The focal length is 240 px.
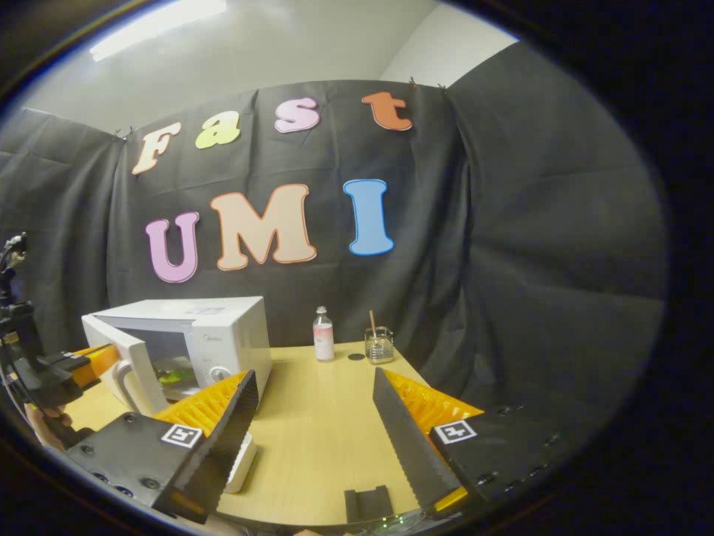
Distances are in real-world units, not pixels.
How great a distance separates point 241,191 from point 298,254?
0.340 metres

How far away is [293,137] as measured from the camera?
0.775m

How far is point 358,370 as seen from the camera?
0.616 metres

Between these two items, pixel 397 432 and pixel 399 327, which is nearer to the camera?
pixel 397 432

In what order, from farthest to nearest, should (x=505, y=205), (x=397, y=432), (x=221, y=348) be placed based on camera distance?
(x=505, y=205), (x=221, y=348), (x=397, y=432)

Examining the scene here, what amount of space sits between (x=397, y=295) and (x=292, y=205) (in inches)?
20.27

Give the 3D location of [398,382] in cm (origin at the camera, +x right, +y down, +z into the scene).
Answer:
(2.7, 7.5, 12.5)

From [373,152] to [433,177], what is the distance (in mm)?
247

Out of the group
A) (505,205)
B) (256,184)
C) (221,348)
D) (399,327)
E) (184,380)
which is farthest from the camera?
(399,327)

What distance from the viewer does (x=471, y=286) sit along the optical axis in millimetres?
852

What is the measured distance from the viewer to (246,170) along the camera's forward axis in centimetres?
74.8

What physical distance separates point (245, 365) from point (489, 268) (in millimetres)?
809

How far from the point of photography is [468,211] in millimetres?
840

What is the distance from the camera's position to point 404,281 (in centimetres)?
84.2

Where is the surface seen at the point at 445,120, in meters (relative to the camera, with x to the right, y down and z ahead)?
(0.423, -0.725, 0.813)

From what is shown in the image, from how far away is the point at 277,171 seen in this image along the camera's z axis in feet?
2.518

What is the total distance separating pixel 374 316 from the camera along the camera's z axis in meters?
0.849

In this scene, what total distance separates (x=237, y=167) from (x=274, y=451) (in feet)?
3.177

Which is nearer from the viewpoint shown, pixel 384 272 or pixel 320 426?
pixel 320 426

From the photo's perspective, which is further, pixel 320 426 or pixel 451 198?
pixel 451 198

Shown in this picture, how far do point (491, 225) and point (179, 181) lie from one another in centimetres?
121.0

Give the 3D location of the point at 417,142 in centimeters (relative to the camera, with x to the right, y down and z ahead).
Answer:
(26.7, -56.8, 82.7)

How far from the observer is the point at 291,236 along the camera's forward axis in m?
0.780
